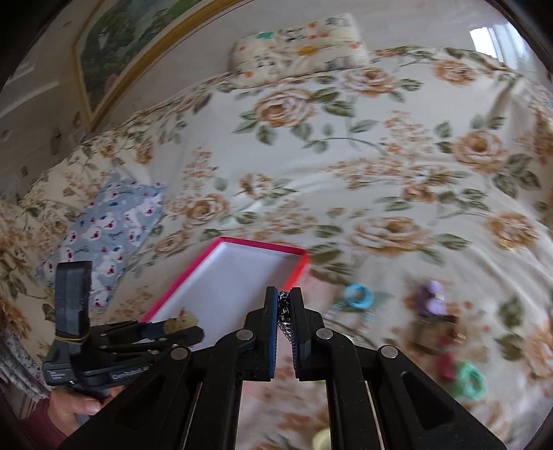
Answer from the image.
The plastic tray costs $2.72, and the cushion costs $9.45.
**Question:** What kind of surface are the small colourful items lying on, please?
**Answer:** A floral-patterned fabric cover

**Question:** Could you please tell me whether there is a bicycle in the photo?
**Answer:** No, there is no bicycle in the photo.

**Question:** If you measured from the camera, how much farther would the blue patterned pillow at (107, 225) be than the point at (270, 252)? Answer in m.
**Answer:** 0.138

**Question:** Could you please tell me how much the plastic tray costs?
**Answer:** $2.72

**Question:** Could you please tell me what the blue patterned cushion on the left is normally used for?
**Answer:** Resting or leaning on

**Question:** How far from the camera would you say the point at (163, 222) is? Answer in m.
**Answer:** 0.718

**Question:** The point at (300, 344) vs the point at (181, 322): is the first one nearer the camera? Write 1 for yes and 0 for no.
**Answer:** 1

